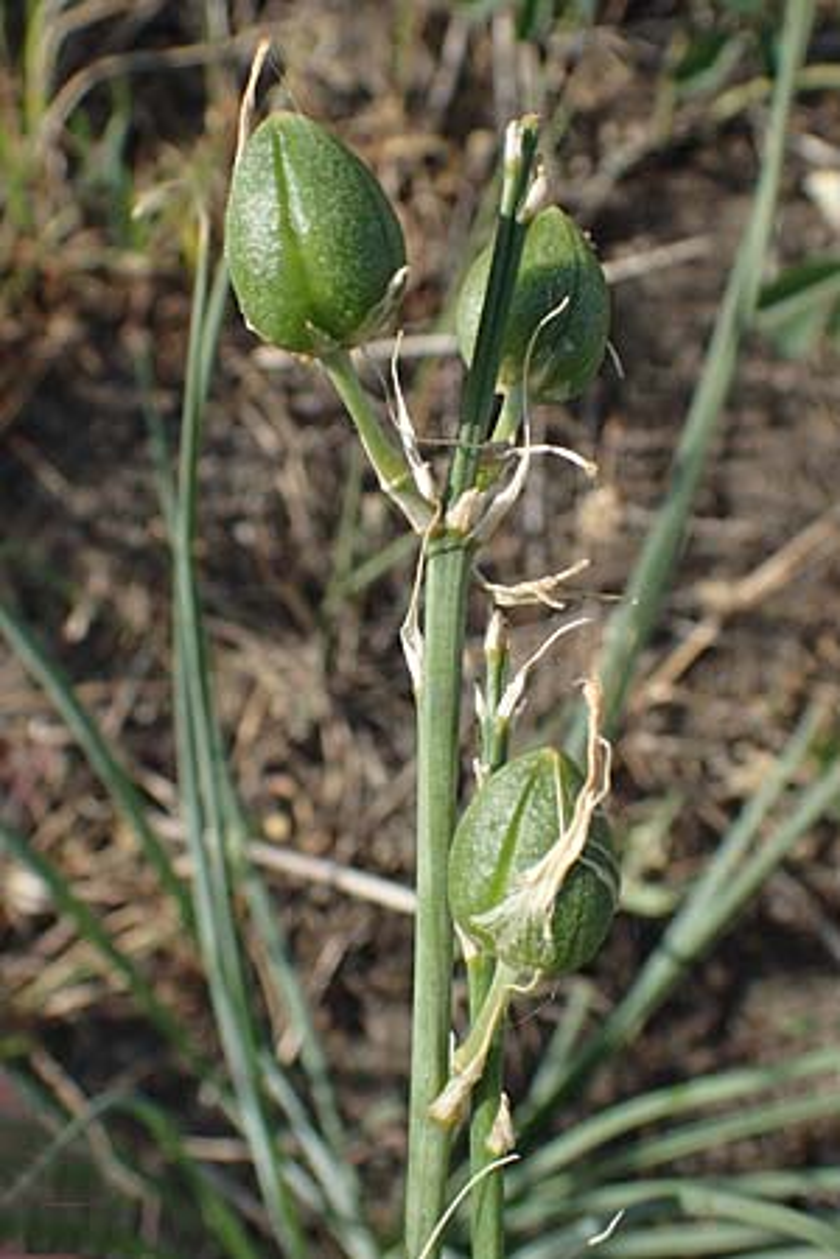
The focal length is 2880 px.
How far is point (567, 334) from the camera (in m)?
0.156
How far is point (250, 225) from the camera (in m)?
0.150
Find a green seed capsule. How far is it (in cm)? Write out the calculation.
Position in the image: (309, 239)
Edge pixels: (278, 113), (337, 345)
Size in the image = √((337 - 278)² + (345 - 113)²) = 239 px
True size ≈ 1.2 cm
Distance = focal length · true size / size in the image = 2880 · 1.2 / 239 = 14.5 cm
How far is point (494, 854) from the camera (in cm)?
14.6
